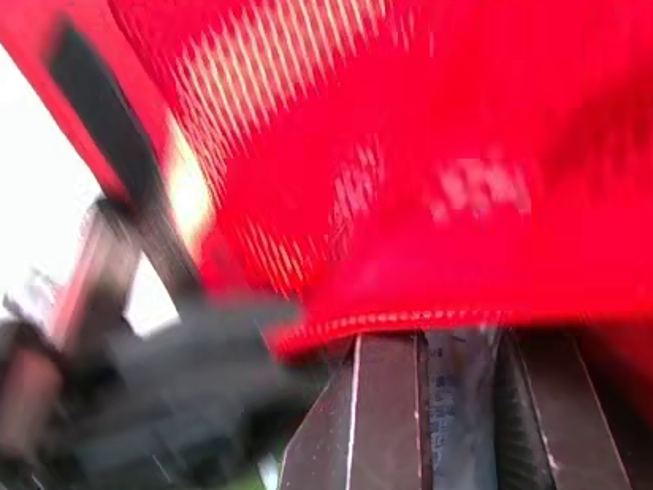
Is the camera closer to the spot at pixel x=167, y=15 than to the spot at pixel x=233, y=387?

no

What depth does the camera see the spot at pixel x=227, y=15 at (mm)? Just the number.

110

Please tell me the depth of the spot at pixel x=202, y=7 as seen from the camera. I need it in mm. Just the number.

113

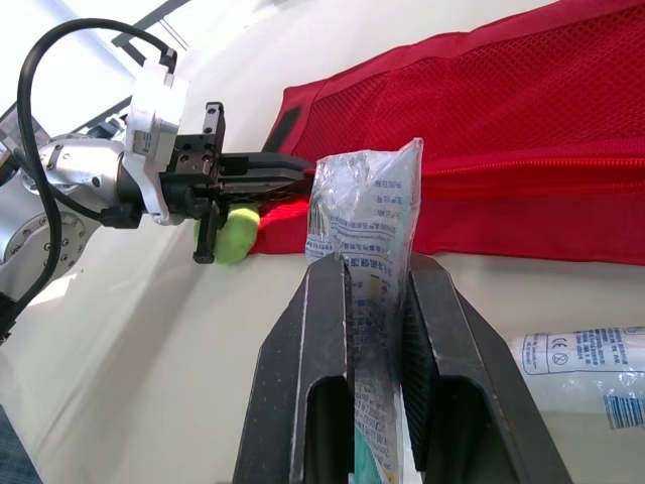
Is the camera closer to the spot at pixel x=506, y=76 than to the spot at pixel x=167, y=324?

yes

What depth does the camera see the spot at pixel x=627, y=53 at (mm)? Just the number.

173

Please tell me the depth of the spot at pixel x=552, y=178 as seen from the camera. I need it in mm. Just the number.

161

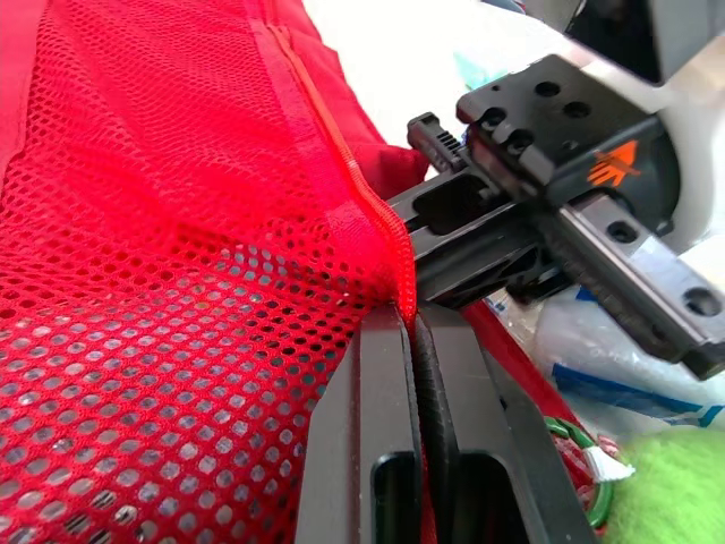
Is the camera closer to the spot at pixel x=403, y=150 than to the spot at pixel x=44, y=322?

no

What depth does the camera see the spot at pixel x=674, y=264 at (mm)? Just the number.

87

Please tell me the depth of the spot at pixel x=633, y=311 as seen from the camera. I need it in mm. Just the number.

89

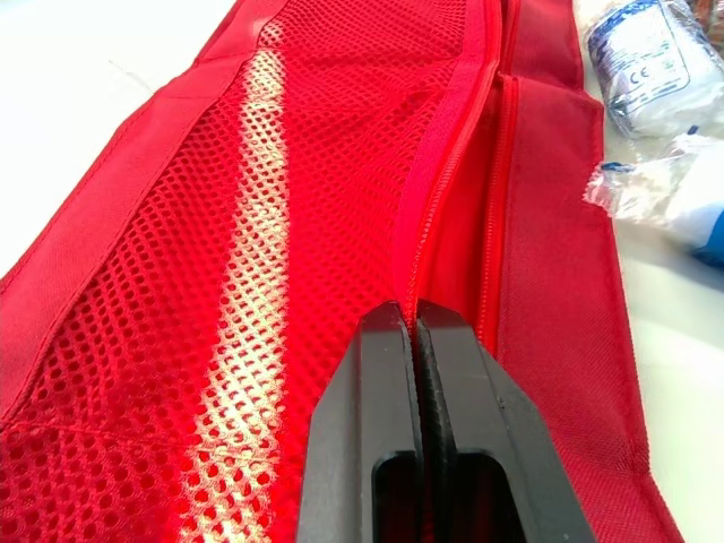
Is the camera closer to the wrapped gauze roll at x=645, y=55 than to the spot at pixel x=467, y=97?

no

What depth does the camera see the spot at pixel x=550, y=247 at (mm)? Just the number.

129

Please tell me the depth of the spot at pixel x=629, y=117 as seen from the camera. I need it in mm. Just the number.

166

